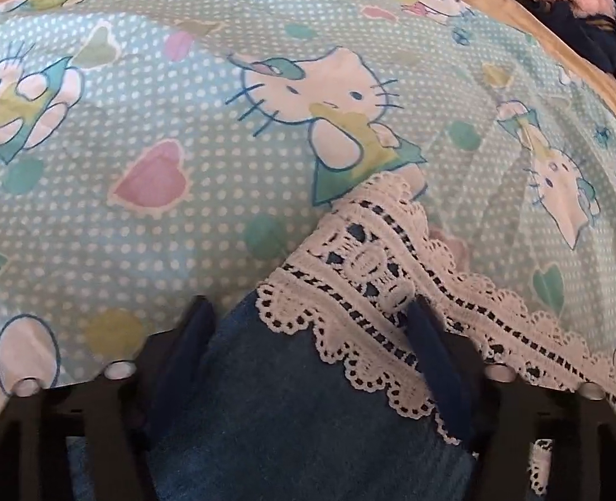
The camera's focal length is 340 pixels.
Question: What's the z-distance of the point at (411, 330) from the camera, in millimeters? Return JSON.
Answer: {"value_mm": 103}

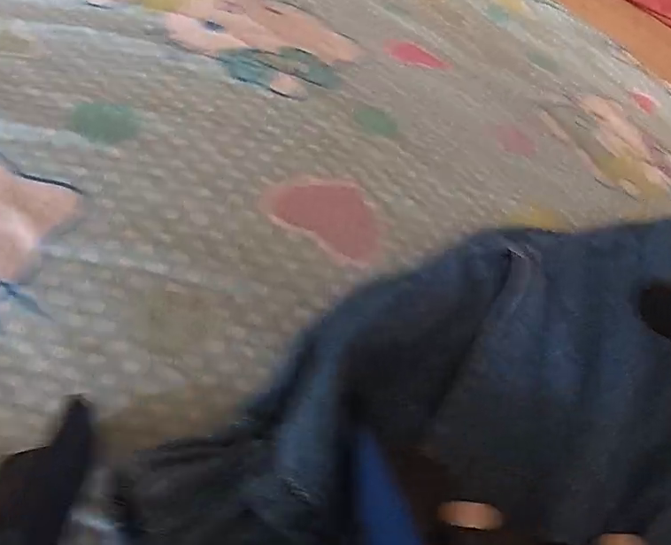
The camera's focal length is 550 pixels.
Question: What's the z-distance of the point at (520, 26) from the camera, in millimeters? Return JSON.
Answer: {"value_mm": 335}

